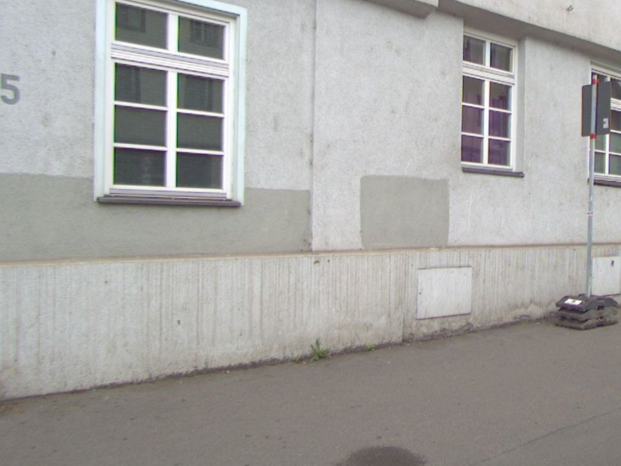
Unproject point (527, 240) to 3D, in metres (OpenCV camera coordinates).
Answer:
(2.76, 0.09, 7.72)

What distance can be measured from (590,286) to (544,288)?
3.25 feet

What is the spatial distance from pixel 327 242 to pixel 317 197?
1.42 ft

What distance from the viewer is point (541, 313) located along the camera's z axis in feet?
25.3

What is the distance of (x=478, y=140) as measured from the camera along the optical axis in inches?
304

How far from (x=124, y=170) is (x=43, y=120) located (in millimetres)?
661

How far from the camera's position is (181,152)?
5567 millimetres

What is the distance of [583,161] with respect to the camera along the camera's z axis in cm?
831

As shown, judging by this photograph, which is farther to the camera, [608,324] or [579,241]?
[579,241]

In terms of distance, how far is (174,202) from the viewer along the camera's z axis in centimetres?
546

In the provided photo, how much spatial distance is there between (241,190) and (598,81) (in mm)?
4625

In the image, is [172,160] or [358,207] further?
[358,207]

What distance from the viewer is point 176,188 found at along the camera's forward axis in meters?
5.58

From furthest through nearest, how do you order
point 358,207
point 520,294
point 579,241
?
point 579,241 > point 520,294 > point 358,207

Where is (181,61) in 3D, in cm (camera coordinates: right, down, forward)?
(-106, -140, 558)

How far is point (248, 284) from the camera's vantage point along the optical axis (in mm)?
5655

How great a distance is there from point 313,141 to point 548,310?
12.7ft

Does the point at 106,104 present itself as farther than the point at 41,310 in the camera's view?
Yes

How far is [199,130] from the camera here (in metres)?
5.61

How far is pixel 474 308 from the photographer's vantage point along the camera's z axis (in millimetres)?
7082

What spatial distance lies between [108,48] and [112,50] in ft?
0.12

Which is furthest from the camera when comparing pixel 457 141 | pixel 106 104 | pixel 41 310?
pixel 457 141

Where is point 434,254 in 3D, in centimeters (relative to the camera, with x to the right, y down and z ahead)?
(135, 22, 676)
